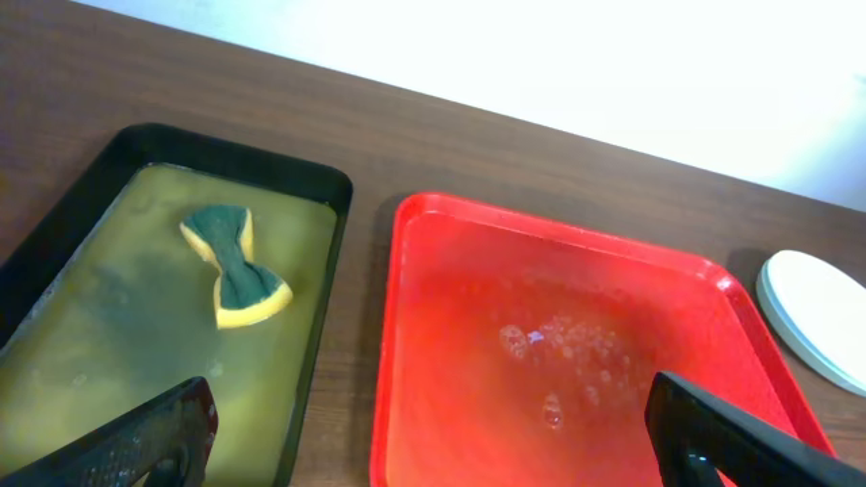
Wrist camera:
How far do the arm's fingertips sit from the tray at <543, 309> (cm)? Tell me briefly.
=> roughly 33.3 centimeters
